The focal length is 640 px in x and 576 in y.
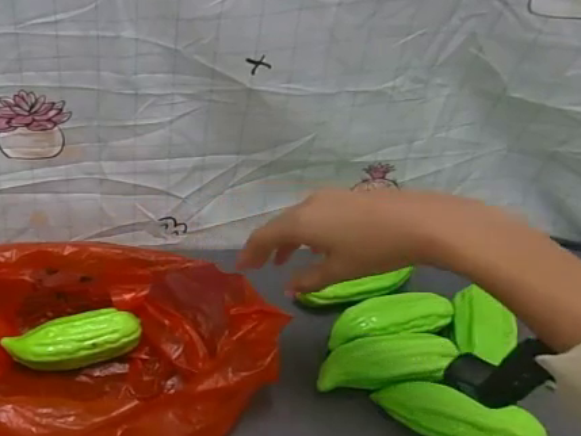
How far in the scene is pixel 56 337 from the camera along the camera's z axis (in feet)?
1.726

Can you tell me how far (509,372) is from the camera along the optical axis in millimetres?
415

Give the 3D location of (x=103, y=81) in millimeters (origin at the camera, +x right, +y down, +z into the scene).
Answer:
(-166, -140, 575)

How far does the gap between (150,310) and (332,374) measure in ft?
0.551

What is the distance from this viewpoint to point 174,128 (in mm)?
631

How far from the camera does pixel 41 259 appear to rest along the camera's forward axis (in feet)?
1.723

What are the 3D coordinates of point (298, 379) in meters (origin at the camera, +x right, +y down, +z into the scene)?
(0.008, 0.163, 0.602)

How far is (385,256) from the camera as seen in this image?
0.439 meters

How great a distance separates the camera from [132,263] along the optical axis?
1.878ft

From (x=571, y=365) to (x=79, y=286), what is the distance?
406 mm

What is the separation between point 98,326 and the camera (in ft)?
1.781

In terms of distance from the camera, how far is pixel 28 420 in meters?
0.421

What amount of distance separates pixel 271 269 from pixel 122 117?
21.9 cm

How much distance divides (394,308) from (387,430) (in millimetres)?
122

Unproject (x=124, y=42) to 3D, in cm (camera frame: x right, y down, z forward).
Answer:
(-14.1, -17.0, 55.4)

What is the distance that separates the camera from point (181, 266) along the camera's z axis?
58.8 centimetres

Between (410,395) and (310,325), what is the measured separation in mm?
121
